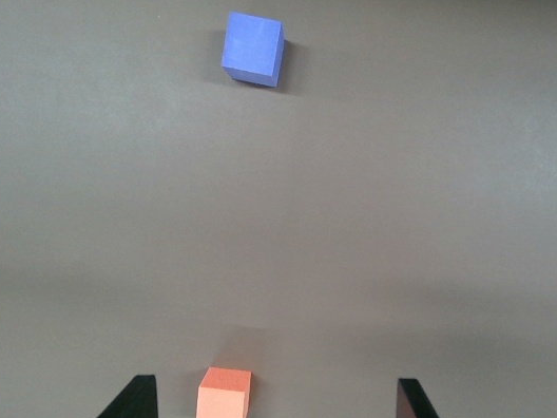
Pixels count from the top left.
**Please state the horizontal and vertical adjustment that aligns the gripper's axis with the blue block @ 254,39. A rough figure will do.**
Left 2 inches; up 10 inches

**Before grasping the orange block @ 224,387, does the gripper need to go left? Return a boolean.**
True

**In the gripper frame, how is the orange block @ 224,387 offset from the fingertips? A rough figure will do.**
Left 4 inches; down 7 inches; forward 14 inches

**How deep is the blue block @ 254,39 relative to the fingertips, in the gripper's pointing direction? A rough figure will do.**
About 13 inches

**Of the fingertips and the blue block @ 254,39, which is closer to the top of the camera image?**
The blue block @ 254,39

